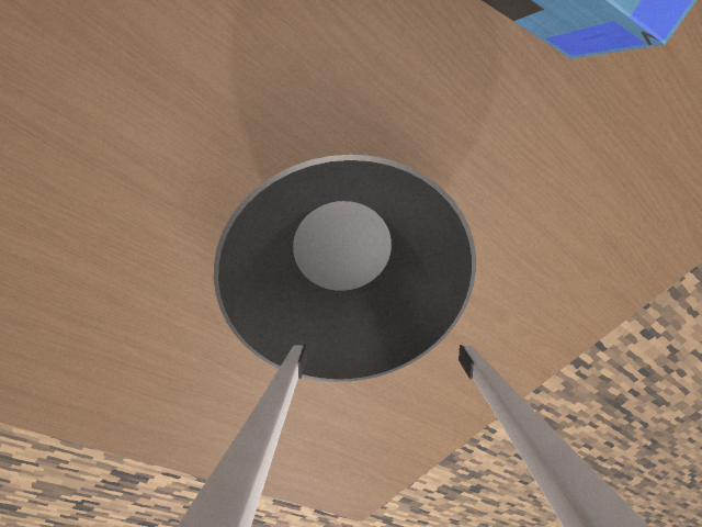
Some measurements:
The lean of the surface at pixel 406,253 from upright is 36 deg.
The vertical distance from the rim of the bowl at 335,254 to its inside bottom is 5.4 cm.
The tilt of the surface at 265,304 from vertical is 34 deg.
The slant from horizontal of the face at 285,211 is 55 deg.
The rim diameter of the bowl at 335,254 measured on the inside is 14.1 cm.
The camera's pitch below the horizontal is 62 deg.
